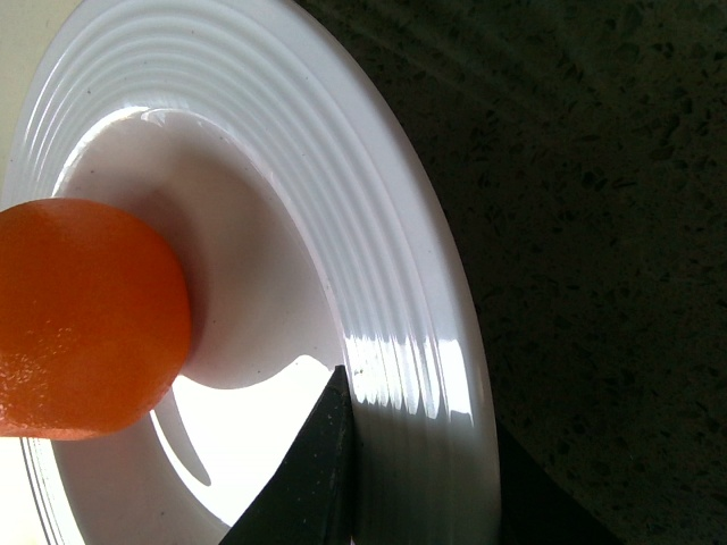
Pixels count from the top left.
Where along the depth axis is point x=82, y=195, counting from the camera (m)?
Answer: Point x=82, y=195 sits about 0.148 m away.
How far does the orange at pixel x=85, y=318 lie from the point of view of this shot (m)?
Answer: 0.112 m or so.
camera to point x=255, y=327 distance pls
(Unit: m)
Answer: The camera is 0.127 m from point x=255, y=327.
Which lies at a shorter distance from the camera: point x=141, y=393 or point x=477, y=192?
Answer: Point x=477, y=192 is the nearer one.
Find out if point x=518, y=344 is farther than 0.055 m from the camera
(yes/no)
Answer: yes
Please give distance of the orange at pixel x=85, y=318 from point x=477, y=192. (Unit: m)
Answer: Best guess: 0.099 m.
